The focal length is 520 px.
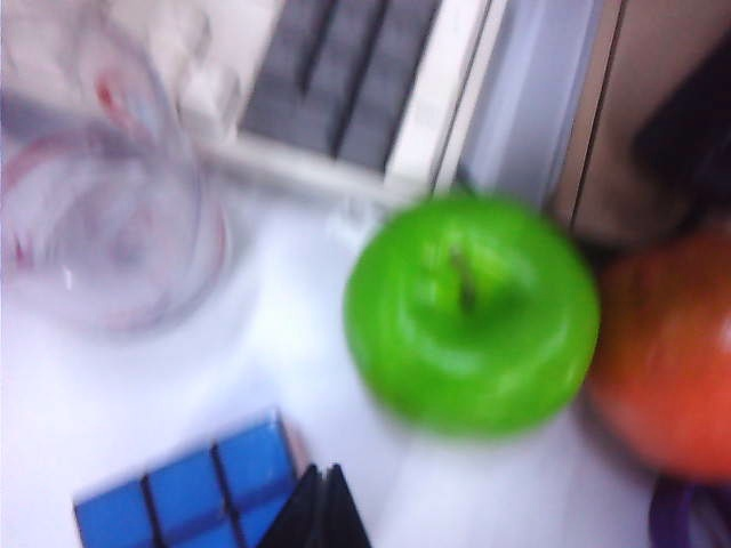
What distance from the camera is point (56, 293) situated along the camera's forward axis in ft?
0.674

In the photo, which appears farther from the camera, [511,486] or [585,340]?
[511,486]

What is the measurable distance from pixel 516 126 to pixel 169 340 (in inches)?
7.00

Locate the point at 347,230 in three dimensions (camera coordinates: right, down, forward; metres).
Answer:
(-0.010, -0.018, 0.223)

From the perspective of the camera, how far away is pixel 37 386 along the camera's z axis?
7.81 inches

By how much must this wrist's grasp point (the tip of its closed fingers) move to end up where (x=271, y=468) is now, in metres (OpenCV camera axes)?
(-0.021, 0.022, 0.061)

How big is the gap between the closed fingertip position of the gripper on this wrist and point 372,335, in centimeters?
6.1

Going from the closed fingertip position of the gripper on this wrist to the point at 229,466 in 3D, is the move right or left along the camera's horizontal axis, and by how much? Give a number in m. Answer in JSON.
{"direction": "left", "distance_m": 0.034}

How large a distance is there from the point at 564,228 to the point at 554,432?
7.9 cm

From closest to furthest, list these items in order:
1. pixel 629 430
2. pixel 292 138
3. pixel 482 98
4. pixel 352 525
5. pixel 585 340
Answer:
pixel 352 525 → pixel 585 340 → pixel 629 430 → pixel 292 138 → pixel 482 98

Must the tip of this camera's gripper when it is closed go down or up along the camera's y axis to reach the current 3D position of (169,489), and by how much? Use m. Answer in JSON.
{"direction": "down", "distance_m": 0.026}

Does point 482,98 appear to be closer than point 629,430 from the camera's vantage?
No

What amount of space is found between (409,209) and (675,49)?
0.154 metres

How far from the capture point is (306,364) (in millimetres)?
206

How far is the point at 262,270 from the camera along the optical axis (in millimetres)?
216

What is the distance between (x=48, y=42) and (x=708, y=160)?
0.242m

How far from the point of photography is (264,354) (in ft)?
0.675

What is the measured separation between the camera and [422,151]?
18.6 centimetres

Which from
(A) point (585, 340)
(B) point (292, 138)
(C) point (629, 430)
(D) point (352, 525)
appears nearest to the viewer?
(D) point (352, 525)

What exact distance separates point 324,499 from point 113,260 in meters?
0.156

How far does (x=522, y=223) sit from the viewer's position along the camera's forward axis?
0.154 m

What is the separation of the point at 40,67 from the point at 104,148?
0.124 ft

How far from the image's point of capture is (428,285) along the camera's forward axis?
0.149 metres

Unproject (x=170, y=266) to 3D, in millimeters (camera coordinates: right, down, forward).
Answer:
(-74, -2, 191)

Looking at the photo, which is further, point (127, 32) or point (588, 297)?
point (127, 32)

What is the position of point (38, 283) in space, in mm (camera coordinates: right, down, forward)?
(-132, 4, 206)

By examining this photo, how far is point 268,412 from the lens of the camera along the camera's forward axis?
0.199 meters
